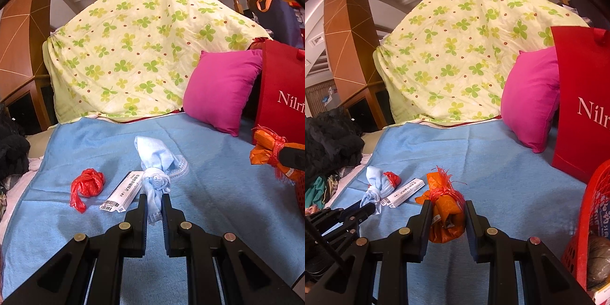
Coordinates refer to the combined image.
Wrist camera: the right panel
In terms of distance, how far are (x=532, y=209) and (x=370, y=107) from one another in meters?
1.173

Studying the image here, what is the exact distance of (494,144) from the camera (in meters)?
0.480

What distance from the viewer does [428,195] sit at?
12.5 centimetres

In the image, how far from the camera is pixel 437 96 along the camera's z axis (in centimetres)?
91.2

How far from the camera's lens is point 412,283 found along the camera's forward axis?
152 mm

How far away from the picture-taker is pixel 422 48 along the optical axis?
0.840 meters

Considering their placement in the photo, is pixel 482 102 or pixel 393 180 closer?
pixel 393 180

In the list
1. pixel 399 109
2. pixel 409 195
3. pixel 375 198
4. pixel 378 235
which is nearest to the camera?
pixel 375 198

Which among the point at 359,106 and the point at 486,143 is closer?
the point at 486,143

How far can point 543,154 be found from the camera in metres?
0.375

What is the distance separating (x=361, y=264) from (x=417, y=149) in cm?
59.3

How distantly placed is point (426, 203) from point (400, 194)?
257mm

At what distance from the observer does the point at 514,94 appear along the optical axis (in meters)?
0.446

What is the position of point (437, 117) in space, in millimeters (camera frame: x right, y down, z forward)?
(-120, -218, 873)

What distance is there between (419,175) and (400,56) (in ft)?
3.275

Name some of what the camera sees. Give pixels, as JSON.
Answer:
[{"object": "red basket", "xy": [594, 206]}]

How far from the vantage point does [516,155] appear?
15.38 inches

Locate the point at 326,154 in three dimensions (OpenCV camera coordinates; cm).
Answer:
(-67.6, -1.2, 52.4)
